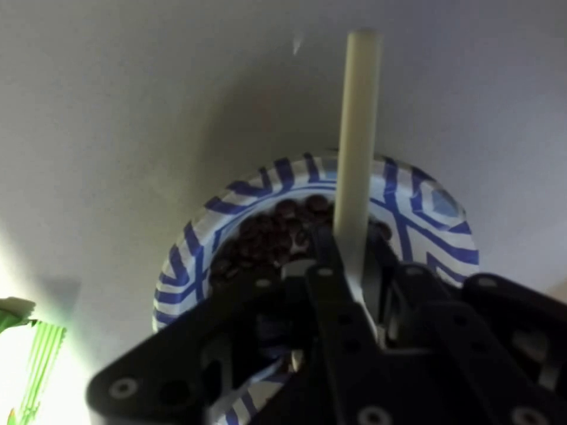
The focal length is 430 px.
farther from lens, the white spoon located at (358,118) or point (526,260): Point (526,260)
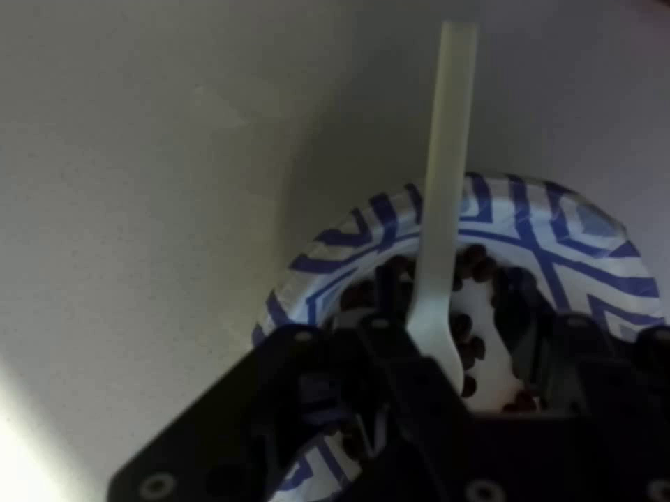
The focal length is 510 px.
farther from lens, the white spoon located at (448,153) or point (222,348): Point (222,348)
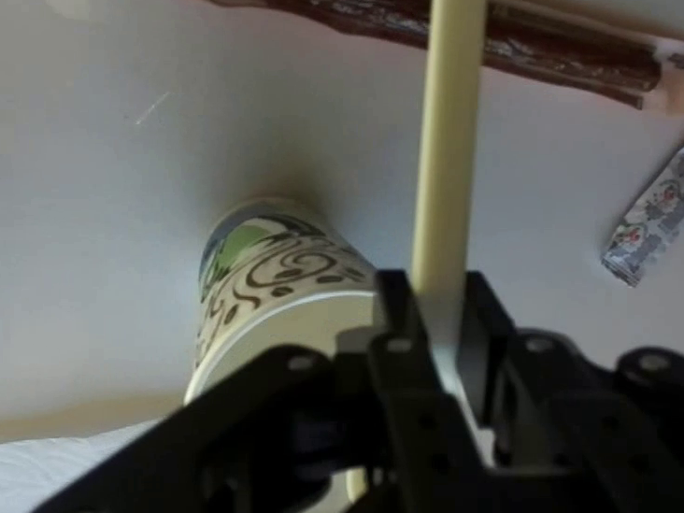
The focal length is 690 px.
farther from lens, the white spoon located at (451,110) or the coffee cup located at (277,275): The coffee cup
